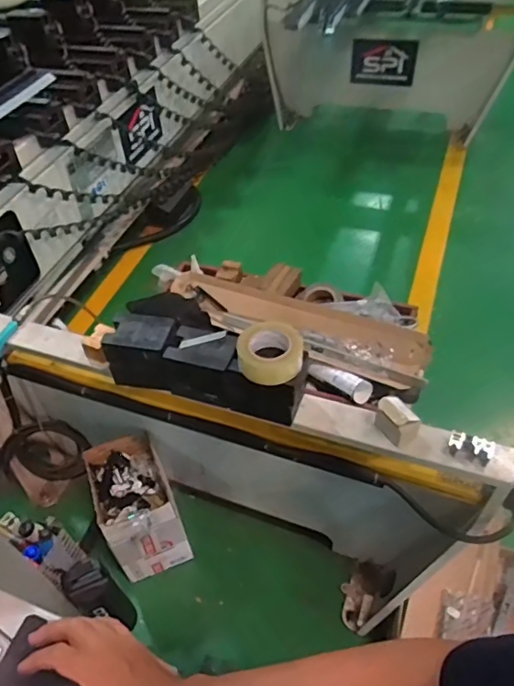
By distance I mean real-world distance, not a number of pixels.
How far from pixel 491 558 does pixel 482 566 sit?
0.191 feet

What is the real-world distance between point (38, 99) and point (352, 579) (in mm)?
2106

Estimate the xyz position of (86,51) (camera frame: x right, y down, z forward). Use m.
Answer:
(-0.795, -1.334, 2.521)

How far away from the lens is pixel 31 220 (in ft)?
7.051

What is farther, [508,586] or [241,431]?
[508,586]

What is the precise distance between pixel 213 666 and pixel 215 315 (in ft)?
3.434

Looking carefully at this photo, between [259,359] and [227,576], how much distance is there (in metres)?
0.935

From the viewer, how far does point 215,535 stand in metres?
1.678

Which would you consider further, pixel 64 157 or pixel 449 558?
pixel 64 157

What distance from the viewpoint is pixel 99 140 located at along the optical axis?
2.488 m

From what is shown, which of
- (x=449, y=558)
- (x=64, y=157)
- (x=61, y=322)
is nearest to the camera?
(x=449, y=558)

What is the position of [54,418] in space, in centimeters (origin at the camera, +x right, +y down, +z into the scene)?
(-69.9, 26.5, 178.3)

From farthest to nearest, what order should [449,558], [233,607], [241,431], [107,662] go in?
[233,607]
[449,558]
[241,431]
[107,662]

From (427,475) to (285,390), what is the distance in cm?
39.2

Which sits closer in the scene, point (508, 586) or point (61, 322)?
point (508, 586)

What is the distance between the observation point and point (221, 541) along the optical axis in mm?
1671

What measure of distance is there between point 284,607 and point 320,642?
0.139 metres

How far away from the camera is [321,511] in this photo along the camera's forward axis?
1512mm

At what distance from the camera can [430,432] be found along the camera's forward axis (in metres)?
1.070

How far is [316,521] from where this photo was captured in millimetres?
1566

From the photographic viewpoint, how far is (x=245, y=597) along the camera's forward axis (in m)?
1.613

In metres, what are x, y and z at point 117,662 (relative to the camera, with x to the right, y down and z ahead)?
(-0.132, 0.302, 0.477)

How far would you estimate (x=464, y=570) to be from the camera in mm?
1433
